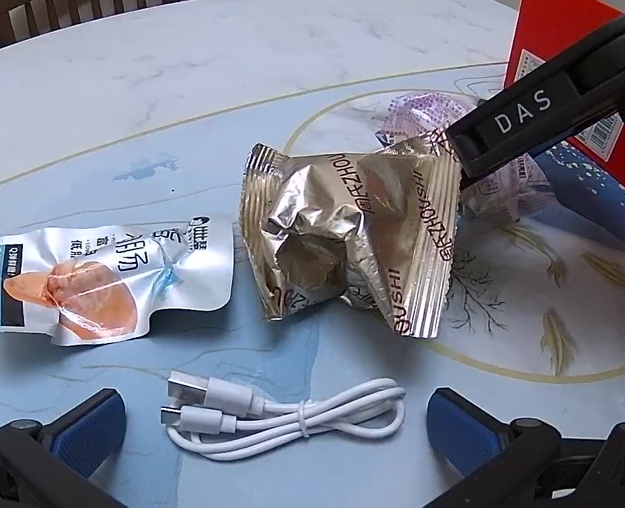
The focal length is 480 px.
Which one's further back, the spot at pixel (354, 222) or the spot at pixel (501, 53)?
the spot at pixel (501, 53)
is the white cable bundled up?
Yes, it's coiled and tied.
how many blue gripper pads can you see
Two blue pads.
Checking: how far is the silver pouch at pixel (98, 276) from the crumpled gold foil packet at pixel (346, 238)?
9.8 cm
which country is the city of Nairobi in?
Nairobi is in Kenya.
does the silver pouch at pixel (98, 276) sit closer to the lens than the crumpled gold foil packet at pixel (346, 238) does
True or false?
false
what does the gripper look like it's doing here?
It seems to be lining up to pick up one of the small items on the table, maybe the white cable between its jaws.
